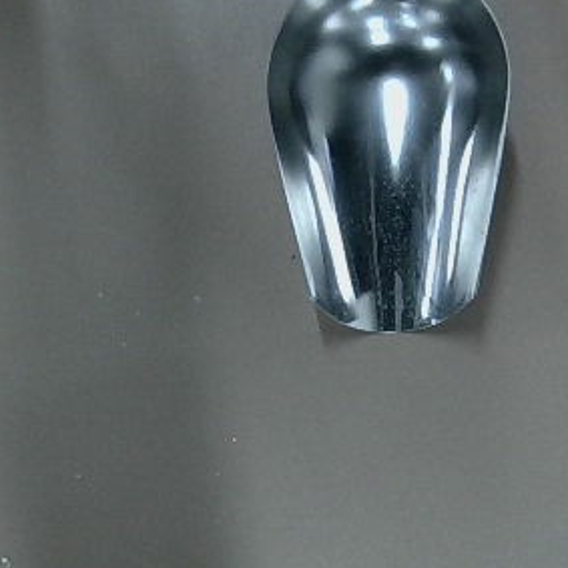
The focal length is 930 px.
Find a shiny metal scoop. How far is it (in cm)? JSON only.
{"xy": [390, 59], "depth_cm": 36.9}
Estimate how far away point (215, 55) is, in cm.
41.4
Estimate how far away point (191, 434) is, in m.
0.404
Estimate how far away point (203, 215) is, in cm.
41.0
